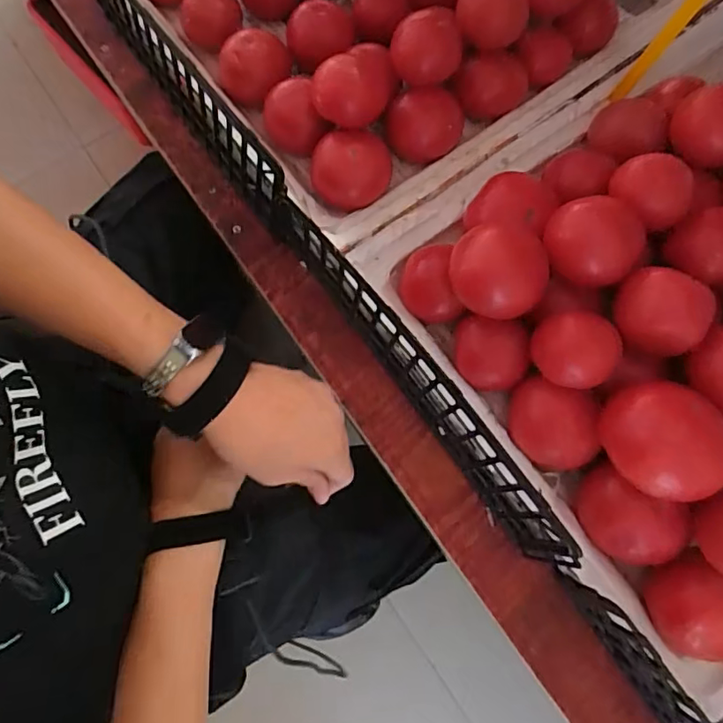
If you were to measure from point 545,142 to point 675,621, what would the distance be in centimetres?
42.0

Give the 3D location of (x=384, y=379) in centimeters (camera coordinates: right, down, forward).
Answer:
(2.1, 1.4, 52.9)

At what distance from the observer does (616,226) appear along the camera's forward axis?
16.94 inches

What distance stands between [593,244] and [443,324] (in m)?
0.14

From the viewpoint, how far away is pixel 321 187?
0.50m

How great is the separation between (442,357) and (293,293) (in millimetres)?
175

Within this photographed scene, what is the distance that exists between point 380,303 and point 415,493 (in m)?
0.19

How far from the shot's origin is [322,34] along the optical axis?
551 millimetres

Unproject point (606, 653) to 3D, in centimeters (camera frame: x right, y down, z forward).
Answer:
(20.5, 24.2, 49.0)

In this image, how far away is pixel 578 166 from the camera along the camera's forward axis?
0.49 metres

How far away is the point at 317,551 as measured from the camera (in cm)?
57.0

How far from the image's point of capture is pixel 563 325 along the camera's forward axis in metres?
0.42

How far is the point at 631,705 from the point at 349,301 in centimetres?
41.0

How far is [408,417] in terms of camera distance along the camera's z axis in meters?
0.52

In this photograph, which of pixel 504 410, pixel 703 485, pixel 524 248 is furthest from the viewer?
pixel 504 410

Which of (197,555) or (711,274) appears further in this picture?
(711,274)

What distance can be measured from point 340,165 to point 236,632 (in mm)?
428

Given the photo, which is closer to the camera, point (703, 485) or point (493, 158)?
point (703, 485)

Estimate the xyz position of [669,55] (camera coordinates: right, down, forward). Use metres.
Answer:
(0.314, -0.315, 0.536)

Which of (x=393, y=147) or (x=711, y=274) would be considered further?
(x=393, y=147)

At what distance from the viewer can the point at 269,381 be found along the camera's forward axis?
375 mm

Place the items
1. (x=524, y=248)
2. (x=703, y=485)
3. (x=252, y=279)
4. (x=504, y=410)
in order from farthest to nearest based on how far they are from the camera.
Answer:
(x=252, y=279)
(x=504, y=410)
(x=524, y=248)
(x=703, y=485)

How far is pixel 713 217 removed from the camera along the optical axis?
0.44m
